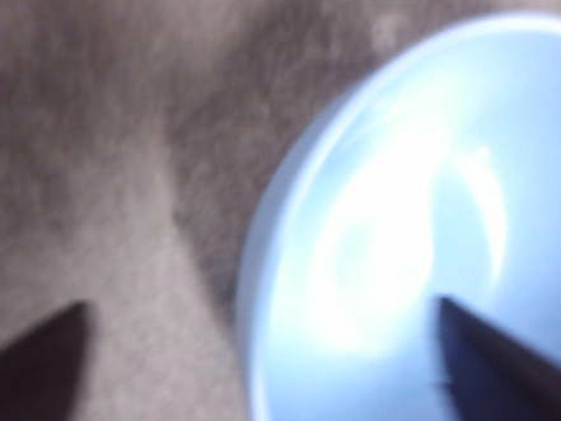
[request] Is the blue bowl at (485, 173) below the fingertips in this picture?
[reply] No.
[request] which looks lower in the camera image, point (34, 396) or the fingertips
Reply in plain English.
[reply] In the camera image, point (34, 396) appears lower than the fingertips.
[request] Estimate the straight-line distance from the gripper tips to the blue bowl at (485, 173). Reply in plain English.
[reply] The blue bowl at (485, 173) is located 90 mm from the end effector's fingertips.
